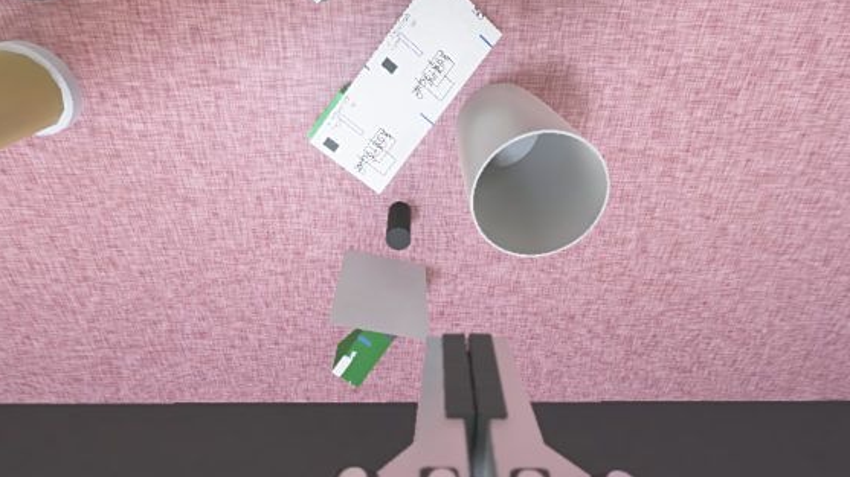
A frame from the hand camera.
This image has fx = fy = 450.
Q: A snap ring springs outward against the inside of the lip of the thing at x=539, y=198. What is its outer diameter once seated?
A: about 0.101 metres
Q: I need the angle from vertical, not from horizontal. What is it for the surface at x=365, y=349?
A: about 60 deg
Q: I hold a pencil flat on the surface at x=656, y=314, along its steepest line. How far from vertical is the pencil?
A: about 90 deg
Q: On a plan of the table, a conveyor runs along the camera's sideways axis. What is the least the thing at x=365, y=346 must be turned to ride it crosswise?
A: about 48 deg
